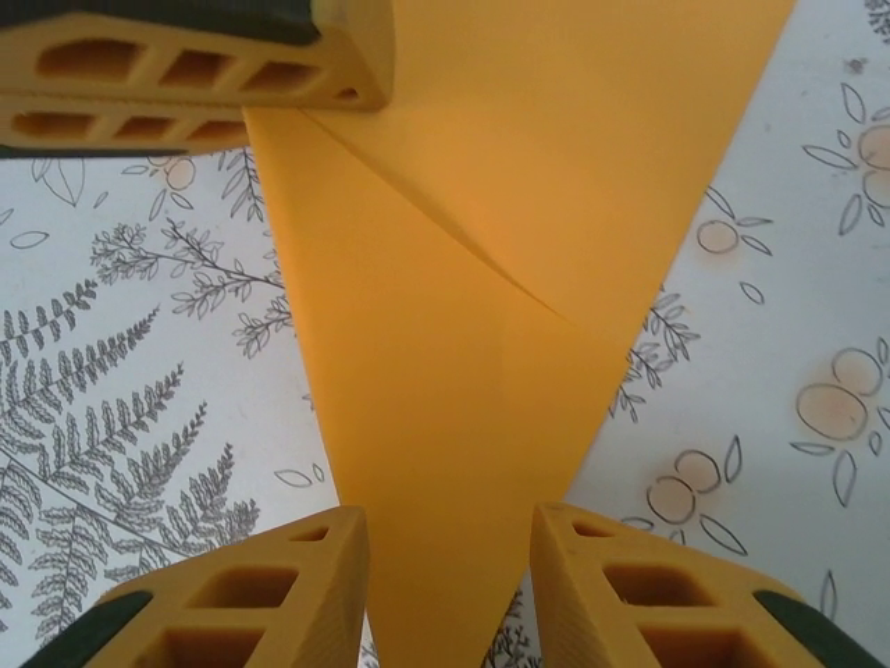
How far must the end effector travel sideways and vertically to aim directly at the orange paper at <477, 235>, in centimetres?
Right 0.6 centimetres / up 3.8 centimetres.
